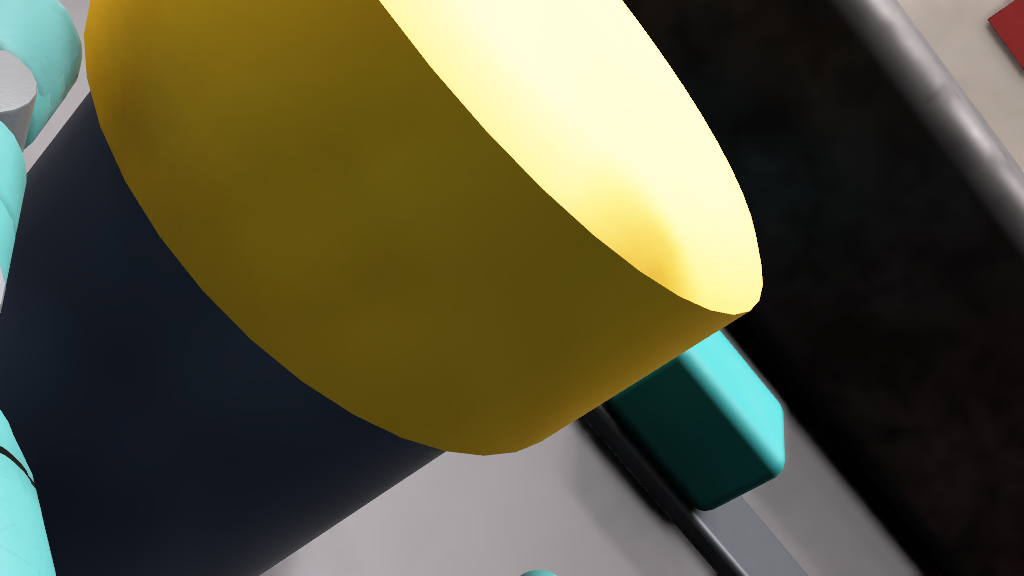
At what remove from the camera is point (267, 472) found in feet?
0.518

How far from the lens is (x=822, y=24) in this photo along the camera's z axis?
536mm

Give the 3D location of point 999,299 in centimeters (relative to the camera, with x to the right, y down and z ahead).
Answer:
(33.0, 0.8, 57.0)

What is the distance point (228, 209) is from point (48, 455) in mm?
77

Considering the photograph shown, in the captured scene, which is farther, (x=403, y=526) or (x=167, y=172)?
(x=403, y=526)

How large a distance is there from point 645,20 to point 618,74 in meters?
0.442

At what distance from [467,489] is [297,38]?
21.8 cm

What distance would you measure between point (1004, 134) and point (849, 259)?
4743mm

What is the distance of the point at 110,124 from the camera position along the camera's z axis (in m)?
0.126

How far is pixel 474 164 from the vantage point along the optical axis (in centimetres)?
10.6

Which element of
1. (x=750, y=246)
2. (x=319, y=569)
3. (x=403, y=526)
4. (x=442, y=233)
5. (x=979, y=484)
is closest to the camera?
(x=442, y=233)

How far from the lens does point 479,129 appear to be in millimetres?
104

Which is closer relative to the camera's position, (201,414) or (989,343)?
(201,414)

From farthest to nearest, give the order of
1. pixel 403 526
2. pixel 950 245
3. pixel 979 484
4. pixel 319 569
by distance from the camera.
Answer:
1. pixel 979 484
2. pixel 950 245
3. pixel 403 526
4. pixel 319 569

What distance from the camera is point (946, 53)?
4503mm

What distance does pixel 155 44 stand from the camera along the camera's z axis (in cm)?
12.1

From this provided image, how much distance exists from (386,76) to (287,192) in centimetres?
2.2

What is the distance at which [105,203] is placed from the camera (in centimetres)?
14.2

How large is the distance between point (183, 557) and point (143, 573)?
1.1 cm

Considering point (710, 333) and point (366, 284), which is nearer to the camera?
point (366, 284)

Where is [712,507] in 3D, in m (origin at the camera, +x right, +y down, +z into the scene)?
(0.093, 0.102, 0.390)

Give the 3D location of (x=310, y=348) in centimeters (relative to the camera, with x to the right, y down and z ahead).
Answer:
(-3.0, 0.9, 12.5)

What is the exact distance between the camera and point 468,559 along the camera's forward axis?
11.00 inches
